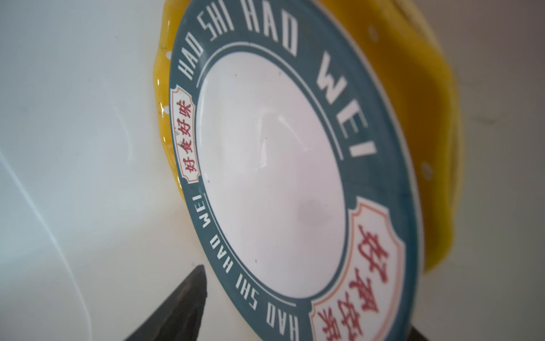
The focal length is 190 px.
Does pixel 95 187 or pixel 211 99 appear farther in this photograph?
pixel 95 187

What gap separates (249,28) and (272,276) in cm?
11.9

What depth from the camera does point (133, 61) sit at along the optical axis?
0.132 metres

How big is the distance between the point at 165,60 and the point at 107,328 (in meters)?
0.172

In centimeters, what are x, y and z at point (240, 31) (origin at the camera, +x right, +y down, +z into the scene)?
(-1.5, -5.4, 8.2)

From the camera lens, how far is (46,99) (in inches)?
4.44

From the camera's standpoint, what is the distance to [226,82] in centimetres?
10.8

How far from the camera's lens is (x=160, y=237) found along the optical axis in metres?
0.176

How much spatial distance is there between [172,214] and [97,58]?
0.417 feet

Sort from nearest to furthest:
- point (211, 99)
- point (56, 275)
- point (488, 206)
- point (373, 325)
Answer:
point (373, 325) → point (488, 206) → point (211, 99) → point (56, 275)

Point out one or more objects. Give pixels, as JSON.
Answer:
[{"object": "yellow plate", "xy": [427, 118]}]

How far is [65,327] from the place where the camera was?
0.407ft

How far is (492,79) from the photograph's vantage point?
0.073 m

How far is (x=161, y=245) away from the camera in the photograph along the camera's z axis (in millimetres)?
173

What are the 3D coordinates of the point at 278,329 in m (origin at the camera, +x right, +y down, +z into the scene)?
(0.002, 0.084, 0.105)

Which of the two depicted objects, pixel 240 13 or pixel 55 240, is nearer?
pixel 240 13

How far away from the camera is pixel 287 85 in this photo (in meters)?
0.083

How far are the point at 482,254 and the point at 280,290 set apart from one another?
10.2cm
